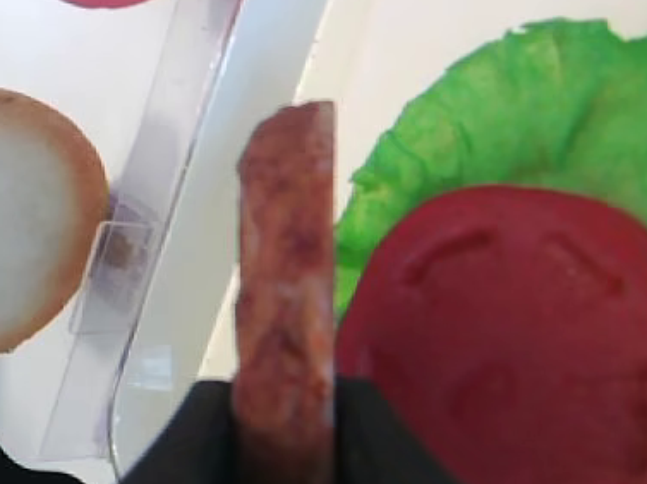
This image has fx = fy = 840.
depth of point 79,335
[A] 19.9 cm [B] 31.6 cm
B

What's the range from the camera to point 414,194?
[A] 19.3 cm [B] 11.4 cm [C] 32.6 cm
A

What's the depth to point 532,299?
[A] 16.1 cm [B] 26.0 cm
A

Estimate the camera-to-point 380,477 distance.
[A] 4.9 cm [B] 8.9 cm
B

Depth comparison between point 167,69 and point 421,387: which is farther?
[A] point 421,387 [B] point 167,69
B

